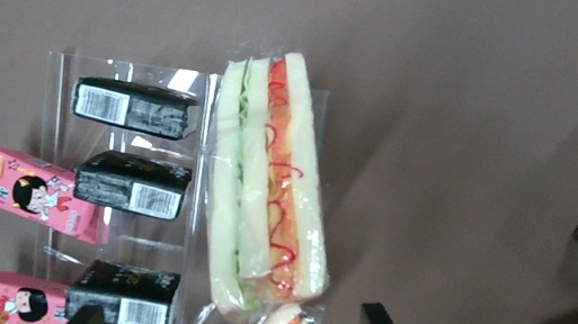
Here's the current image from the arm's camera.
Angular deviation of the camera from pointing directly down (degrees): 9°
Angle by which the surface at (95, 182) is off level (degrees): 4°
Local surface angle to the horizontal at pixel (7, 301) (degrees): 1°
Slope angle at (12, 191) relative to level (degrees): 1°
